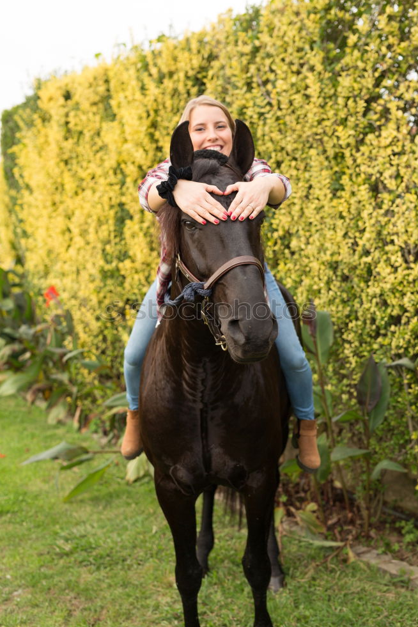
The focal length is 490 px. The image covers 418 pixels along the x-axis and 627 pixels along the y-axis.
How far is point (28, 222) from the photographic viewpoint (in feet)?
28.4

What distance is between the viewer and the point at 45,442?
19.0ft

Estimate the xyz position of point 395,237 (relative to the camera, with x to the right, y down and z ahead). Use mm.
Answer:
(1190, -484, 3104)

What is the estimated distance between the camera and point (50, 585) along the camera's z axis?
3177 mm

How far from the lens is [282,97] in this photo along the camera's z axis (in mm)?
3715

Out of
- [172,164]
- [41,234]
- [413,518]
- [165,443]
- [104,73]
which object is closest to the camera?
[172,164]

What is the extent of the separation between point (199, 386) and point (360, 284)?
5.90 ft

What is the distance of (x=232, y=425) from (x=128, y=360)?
2.76ft

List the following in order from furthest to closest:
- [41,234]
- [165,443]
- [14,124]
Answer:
[14,124], [41,234], [165,443]

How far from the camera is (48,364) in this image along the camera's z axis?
6.90 metres

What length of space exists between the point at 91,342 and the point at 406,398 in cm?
409

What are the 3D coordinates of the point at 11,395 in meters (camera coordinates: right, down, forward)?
(-3.14, 1.31, 7.74)

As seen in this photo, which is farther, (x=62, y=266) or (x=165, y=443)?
(x=62, y=266)

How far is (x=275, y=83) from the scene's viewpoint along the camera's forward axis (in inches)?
149

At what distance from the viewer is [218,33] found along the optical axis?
432cm

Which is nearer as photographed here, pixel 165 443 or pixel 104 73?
pixel 165 443

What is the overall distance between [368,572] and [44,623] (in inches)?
78.3

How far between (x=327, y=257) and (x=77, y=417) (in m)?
4.02

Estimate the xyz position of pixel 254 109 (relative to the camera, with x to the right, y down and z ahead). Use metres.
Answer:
(0.36, -1.64, 3.93)

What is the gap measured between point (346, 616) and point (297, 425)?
107 cm

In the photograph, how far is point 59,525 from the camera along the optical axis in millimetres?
3979

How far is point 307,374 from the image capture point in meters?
2.66

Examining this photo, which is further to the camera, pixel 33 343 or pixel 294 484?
pixel 33 343
